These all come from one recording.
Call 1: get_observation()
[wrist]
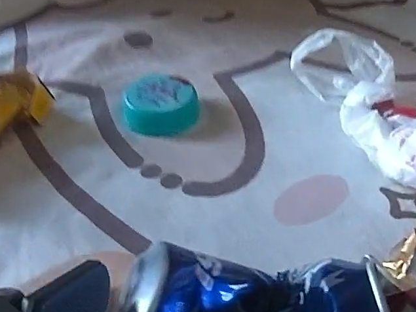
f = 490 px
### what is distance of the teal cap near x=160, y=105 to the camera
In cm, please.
29.4 centimeters

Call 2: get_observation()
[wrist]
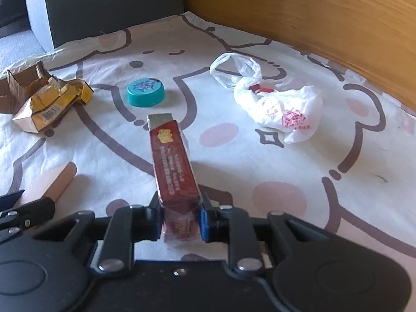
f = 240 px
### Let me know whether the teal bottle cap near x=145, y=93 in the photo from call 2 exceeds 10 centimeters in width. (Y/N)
N

